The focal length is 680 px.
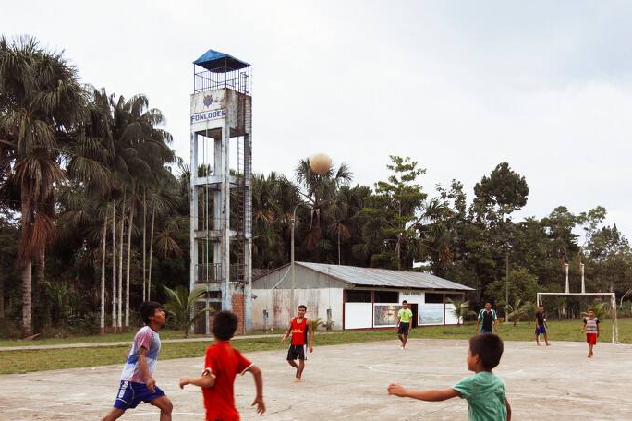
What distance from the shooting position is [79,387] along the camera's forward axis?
36.8 feet

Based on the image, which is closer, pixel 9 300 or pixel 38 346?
pixel 38 346

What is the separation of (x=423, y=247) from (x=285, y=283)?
1876 cm

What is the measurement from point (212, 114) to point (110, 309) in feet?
42.9

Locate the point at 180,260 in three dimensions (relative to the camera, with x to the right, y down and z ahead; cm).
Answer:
(-843, 312, 4173)

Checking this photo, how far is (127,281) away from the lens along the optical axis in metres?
34.8

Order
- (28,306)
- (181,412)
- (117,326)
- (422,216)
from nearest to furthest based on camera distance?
(181,412) < (28,306) < (117,326) < (422,216)

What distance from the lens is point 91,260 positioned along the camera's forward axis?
37968mm

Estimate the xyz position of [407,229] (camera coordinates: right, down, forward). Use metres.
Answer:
(6.81, 1.50, 52.98)

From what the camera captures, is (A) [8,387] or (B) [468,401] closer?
(B) [468,401]

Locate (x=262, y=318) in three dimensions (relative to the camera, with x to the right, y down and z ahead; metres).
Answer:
(-2.96, 5.98, 37.48)

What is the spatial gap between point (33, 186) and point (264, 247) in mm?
21577

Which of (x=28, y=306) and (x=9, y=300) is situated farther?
(x=9, y=300)

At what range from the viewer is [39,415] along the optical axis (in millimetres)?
8273

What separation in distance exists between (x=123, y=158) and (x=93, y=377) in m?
19.6

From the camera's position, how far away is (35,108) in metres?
27.3

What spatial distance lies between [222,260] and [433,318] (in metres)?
16.9

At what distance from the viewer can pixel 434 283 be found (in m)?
44.8

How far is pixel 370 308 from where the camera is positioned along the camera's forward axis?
124 ft

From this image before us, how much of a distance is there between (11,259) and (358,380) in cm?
2562

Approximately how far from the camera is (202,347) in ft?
70.2

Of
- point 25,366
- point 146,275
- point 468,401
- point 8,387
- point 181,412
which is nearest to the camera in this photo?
point 468,401

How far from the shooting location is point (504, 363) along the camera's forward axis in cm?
1706
